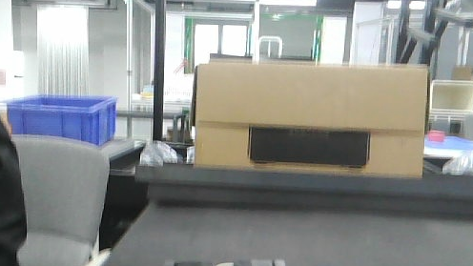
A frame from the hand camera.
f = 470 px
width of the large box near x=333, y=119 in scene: 0.21m
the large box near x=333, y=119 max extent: 0.46m
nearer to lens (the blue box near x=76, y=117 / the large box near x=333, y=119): the large box
